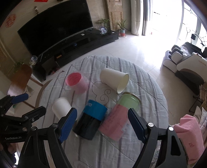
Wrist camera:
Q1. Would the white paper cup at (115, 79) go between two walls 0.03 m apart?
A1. No.

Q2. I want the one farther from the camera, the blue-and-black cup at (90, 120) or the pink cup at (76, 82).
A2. The pink cup.

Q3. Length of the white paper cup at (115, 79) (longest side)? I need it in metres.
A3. 0.101 m.

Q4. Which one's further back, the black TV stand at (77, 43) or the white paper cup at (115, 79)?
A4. The black TV stand.

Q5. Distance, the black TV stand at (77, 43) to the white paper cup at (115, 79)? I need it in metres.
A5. 1.582 m.

